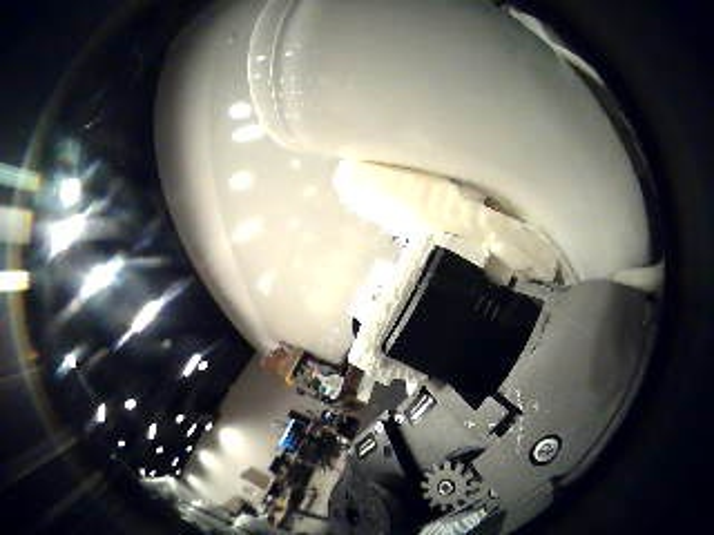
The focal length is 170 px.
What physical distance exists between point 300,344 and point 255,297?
33.28 inches

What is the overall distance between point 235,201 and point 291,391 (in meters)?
6.439

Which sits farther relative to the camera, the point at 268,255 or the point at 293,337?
the point at 293,337

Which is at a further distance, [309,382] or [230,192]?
[309,382]

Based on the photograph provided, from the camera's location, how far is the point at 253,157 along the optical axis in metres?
0.706

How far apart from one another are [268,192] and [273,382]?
22.379ft

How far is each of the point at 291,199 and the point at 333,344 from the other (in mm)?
1400

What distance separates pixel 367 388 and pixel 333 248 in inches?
41.81

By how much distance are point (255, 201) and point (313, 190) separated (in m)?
0.450

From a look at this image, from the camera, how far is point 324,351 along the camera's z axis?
1.827 meters

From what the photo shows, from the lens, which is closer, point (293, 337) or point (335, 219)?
point (335, 219)

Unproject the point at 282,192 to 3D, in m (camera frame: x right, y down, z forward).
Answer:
(-0.374, -0.374, 0.788)

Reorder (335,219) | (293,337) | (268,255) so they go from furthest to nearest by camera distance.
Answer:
(293,337) → (268,255) → (335,219)

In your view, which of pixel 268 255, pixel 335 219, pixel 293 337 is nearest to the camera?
pixel 335 219

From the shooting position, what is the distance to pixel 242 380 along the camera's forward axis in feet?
15.846

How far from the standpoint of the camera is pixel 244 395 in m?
4.349

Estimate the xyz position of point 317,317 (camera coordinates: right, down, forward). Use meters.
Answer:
(-0.313, 0.447, 1.380)

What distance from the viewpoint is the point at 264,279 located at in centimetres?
136.5

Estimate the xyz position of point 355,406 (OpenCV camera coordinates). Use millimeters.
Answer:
(9, 1236, 1193)

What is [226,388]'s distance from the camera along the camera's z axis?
4.248 meters

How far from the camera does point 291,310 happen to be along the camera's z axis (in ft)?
4.921

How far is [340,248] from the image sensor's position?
0.866 m

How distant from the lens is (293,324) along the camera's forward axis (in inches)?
65.97
